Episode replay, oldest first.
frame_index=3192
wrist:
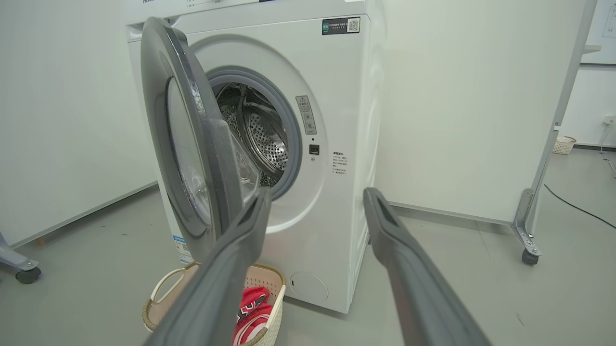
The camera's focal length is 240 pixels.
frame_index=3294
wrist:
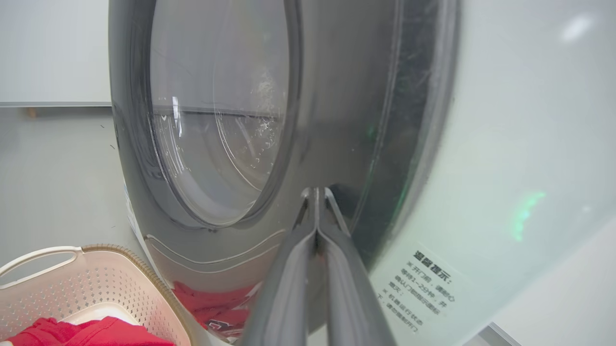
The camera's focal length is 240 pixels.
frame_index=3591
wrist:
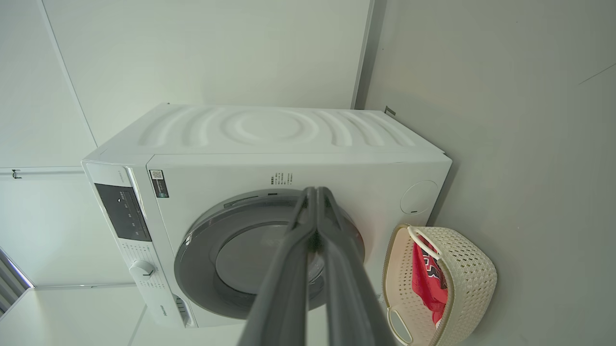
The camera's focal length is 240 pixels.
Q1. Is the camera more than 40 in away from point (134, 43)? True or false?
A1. false

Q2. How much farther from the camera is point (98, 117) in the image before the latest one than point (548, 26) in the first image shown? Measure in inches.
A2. 10.9 in

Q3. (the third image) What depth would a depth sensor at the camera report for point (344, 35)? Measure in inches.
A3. 29.8 in

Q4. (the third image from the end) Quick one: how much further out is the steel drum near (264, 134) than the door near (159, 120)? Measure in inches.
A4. 15.3 in

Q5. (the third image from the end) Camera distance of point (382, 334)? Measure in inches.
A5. 23.6 in

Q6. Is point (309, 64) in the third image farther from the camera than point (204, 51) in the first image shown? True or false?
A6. true

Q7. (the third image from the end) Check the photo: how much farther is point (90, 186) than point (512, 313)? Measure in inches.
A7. 15.7 in

